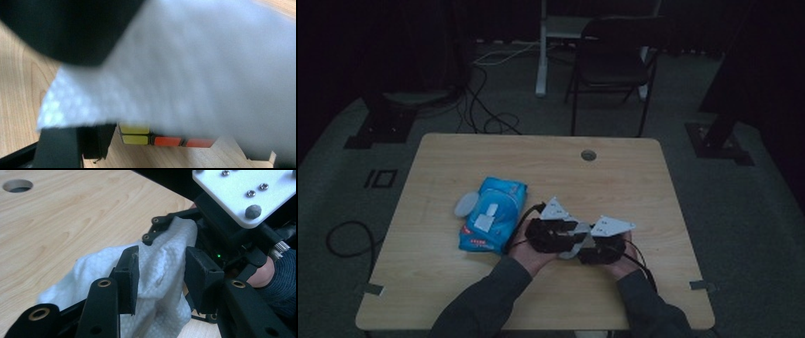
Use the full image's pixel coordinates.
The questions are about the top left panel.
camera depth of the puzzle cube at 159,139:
4.3in
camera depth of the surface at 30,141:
5.8in
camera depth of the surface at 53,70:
7.8in
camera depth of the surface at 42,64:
8.1in
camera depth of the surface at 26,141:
5.8in
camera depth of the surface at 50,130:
2.7in
